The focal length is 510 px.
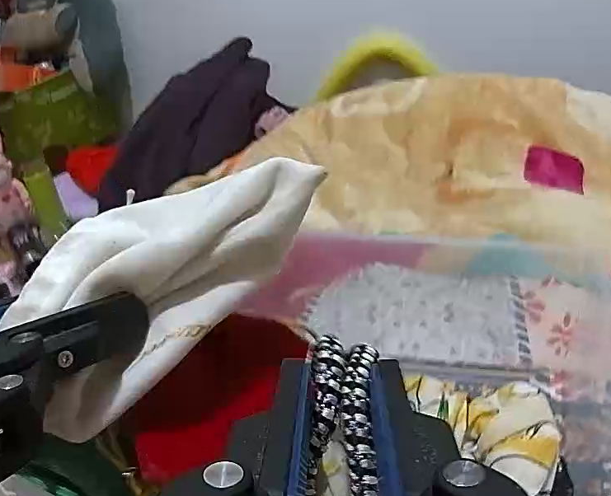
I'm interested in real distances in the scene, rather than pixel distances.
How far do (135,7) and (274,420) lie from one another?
1.79 metres

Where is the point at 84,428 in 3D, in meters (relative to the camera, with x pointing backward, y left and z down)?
(-0.141, 0.069, 0.056)

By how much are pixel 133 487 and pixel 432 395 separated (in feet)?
0.35

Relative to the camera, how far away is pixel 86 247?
16.8 centimetres

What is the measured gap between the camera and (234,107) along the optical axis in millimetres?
875

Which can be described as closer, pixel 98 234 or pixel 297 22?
pixel 98 234

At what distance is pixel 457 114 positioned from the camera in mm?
691

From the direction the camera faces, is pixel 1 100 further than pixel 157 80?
No

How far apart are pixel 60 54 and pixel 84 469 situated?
5.717 feet

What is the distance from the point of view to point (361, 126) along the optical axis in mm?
742

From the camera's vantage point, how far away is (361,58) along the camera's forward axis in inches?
56.54

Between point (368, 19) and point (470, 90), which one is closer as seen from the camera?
point (470, 90)

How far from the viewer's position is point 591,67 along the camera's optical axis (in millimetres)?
1252

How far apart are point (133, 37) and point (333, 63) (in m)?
0.72

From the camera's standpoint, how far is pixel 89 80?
4.964 feet

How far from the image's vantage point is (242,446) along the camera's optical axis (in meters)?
0.09

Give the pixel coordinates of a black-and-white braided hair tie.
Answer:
[347,442]

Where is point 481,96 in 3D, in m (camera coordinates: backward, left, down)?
(-0.692, -0.255, -0.222)
